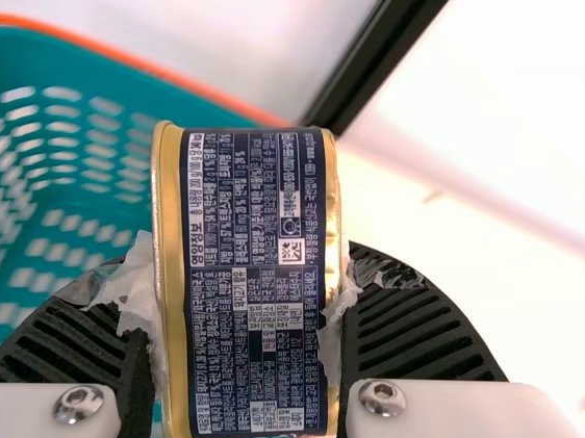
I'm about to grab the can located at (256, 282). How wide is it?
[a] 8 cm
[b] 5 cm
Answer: [b]
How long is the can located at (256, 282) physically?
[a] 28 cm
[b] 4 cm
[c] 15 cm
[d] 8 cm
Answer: [d]
